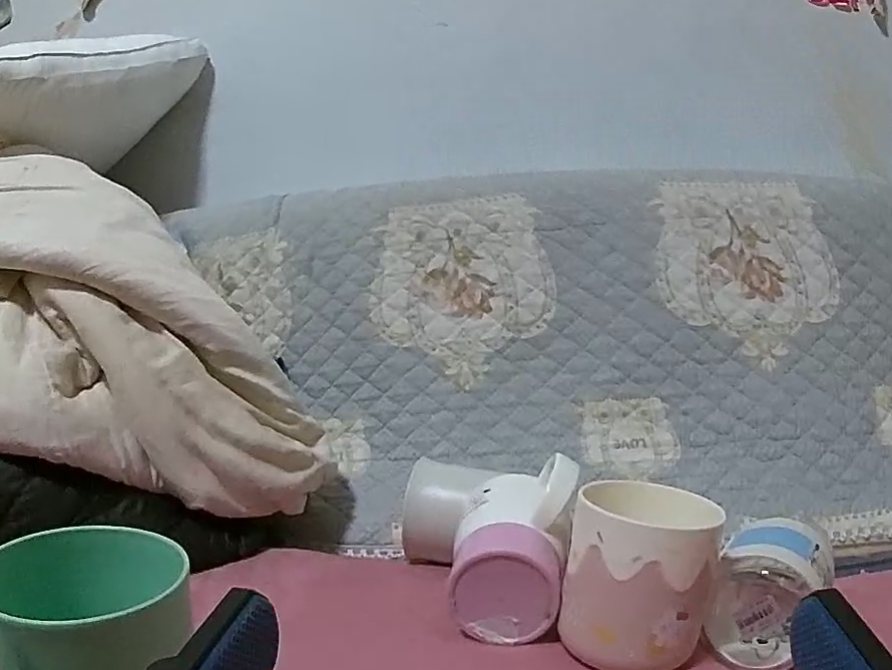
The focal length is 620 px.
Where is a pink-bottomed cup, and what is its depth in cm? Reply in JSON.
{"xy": [644, 545], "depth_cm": 29.6}
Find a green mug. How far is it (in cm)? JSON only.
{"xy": [115, 586], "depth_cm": 21.0}
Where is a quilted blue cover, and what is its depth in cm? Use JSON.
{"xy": [884, 364], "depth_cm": 55.2}
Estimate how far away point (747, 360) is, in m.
0.57
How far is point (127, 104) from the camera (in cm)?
58.2
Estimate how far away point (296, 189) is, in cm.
71.9
